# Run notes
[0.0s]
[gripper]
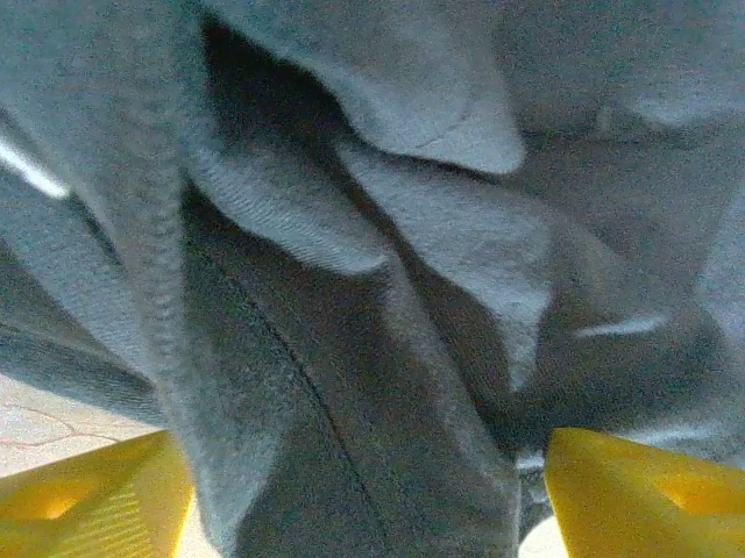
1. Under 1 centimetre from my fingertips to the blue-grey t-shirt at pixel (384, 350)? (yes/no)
no
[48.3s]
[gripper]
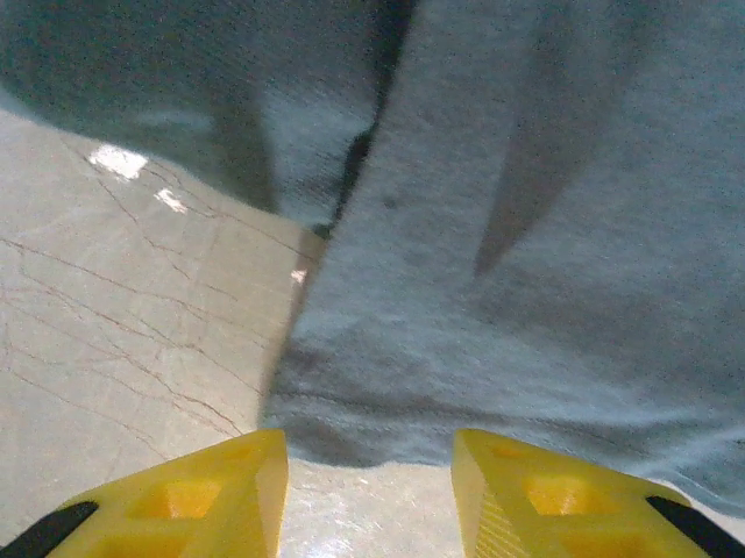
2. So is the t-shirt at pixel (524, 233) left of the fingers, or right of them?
right
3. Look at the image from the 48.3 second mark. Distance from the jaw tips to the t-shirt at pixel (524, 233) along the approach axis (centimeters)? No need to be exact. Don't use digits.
two centimetres
